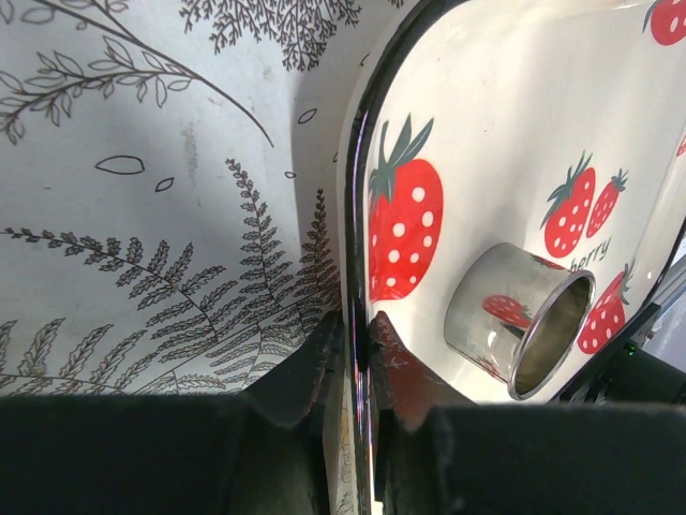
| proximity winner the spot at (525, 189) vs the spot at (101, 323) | the spot at (101, 323) |
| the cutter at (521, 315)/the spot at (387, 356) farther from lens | the cutter at (521, 315) |
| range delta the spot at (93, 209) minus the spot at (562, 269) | -8.8 centimeters |
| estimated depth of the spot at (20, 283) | 8.8 centimeters |
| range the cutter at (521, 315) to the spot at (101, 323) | 13.7 centimeters |
